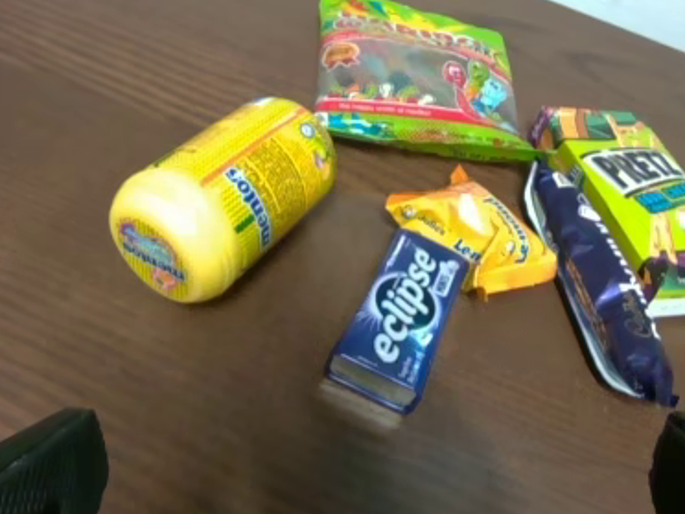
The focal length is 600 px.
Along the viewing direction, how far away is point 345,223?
308 mm
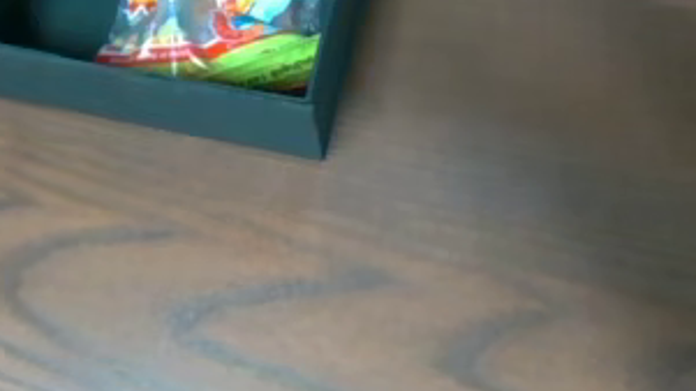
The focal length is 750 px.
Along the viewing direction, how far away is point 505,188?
394 mm
